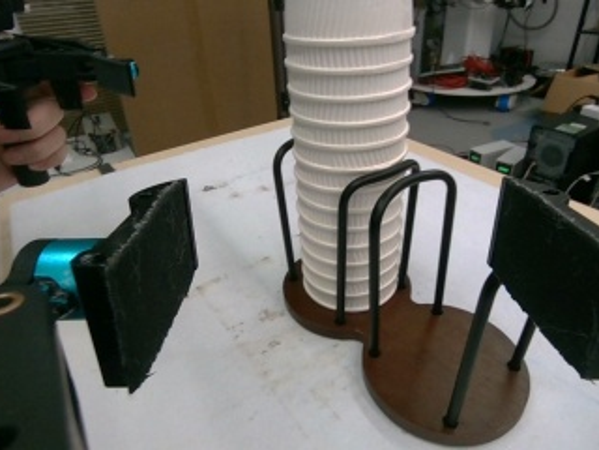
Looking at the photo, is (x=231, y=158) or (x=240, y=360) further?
(x=231, y=158)

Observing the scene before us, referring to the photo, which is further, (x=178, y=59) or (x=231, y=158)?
(x=178, y=59)

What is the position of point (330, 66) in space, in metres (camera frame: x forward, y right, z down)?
(0.230, 0.018, -0.090)

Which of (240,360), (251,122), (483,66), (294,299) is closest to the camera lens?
(240,360)

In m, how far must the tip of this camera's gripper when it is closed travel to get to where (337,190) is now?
0.151

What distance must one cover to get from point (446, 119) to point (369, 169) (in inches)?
103.43

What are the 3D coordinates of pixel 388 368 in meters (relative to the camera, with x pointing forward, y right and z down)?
(0.267, 0.059, 0.094)

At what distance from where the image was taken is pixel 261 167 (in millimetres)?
579

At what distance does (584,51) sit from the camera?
2882 mm

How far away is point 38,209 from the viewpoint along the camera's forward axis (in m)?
0.513

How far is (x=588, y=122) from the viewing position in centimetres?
144.7

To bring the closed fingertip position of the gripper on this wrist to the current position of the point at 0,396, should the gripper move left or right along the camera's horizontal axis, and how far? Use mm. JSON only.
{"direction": "left", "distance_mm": 47}

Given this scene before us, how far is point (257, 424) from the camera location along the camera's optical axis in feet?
0.829

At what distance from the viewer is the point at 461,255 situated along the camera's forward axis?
380 millimetres

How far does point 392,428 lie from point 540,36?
366.5 cm

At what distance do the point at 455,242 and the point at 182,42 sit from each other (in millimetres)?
1741

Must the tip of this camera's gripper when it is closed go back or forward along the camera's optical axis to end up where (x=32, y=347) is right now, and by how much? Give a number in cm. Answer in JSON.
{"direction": "back", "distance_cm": 5.6}

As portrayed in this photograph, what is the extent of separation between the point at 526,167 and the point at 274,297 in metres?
1.523

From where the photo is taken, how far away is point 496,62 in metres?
2.917

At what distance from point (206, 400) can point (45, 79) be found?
25.8 centimetres

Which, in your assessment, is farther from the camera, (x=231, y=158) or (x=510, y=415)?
(x=231, y=158)

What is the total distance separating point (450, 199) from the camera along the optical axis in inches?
9.91

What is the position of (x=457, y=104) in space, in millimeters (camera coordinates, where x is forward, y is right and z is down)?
(2867, 1129, -862)

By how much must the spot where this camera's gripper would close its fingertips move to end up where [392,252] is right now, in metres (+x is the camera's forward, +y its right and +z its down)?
(0.184, 0.056, 0.013)

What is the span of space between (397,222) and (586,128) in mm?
1510

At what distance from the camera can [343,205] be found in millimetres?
248

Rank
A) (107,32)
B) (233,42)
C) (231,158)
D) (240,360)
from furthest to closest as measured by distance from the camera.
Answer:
(233,42)
(107,32)
(231,158)
(240,360)
